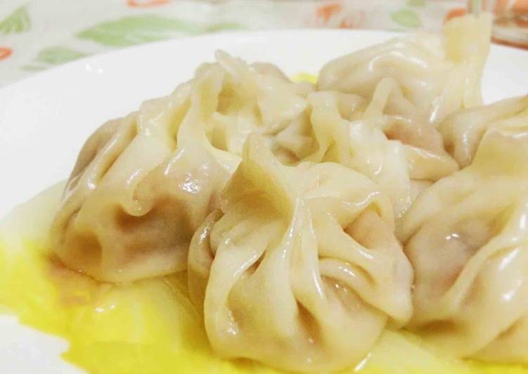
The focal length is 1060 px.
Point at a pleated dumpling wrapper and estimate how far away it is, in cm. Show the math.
Position in the image: (167, 168)
Opposite edges: (66, 263), (277, 69)
Size in pixels = √((277 - 66)² + (263 - 69)²) = 287 px
Actual size ≈ 6.0 cm
Depth = focal length × actual size / size in pixels = 1060 × 6.0 / 287 = 22.2 cm
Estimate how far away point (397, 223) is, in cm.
21.6
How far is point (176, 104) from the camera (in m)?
0.228
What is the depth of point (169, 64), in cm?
28.4
